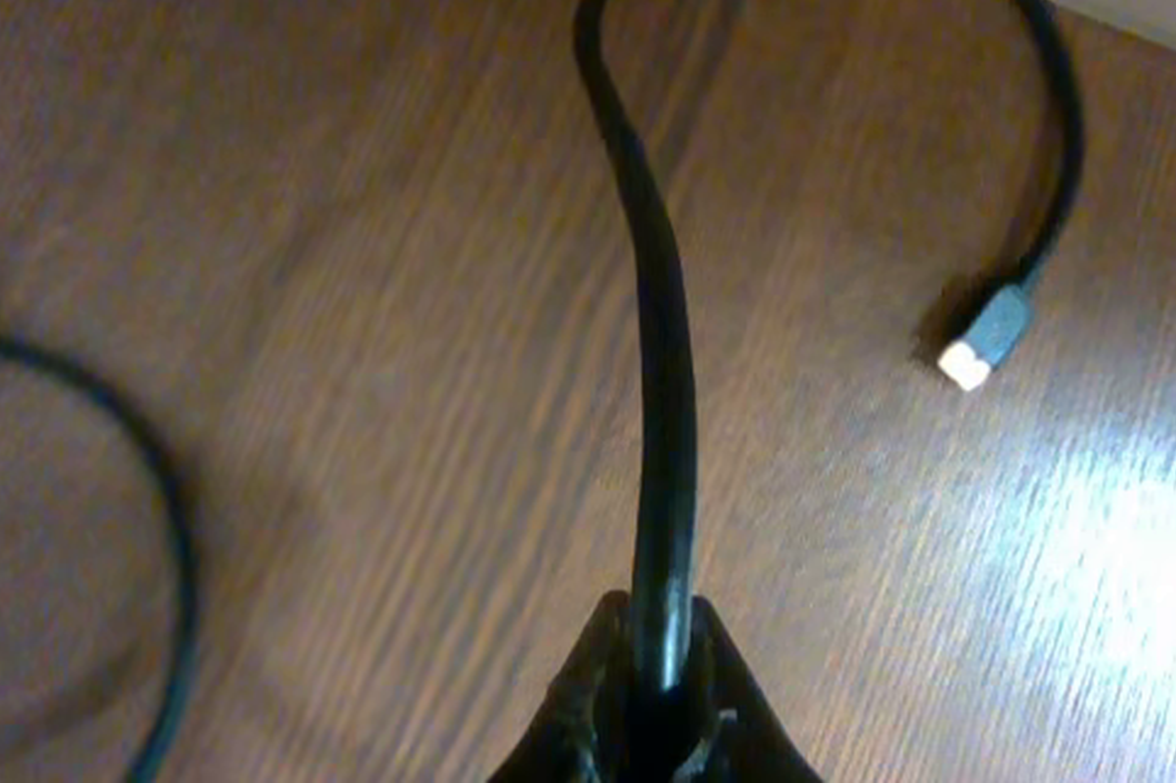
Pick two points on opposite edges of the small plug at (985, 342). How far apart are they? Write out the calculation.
Physical size: about 2.8 cm
Endpoints: (952, 380), (1026, 296)
Size in pixels = sqrt((1026 - 952)^2 + (380 - 296)^2) = 112 px
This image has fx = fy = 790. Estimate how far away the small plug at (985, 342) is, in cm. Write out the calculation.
Depth = focal length * physical size / size in pixels = 790 * 2.8 / 112 = 19.8 cm
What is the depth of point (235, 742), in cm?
18.2
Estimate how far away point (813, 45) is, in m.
0.213
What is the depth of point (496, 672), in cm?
18.7
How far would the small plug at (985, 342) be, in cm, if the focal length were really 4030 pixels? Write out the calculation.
Depth = focal length * physical size / size in pixels = 4030 * 2.8 / 112 = 100.8 cm
